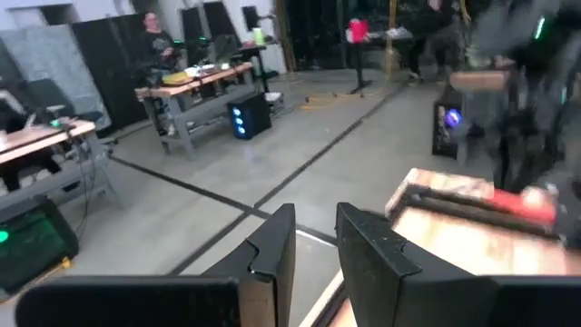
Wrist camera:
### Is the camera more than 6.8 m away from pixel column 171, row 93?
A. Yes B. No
B.

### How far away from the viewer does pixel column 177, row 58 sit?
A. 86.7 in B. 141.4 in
B.

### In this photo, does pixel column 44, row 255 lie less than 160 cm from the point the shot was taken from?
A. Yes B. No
B.

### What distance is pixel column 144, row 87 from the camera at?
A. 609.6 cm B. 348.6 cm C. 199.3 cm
B.

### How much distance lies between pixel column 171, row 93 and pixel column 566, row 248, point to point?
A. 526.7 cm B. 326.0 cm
B.

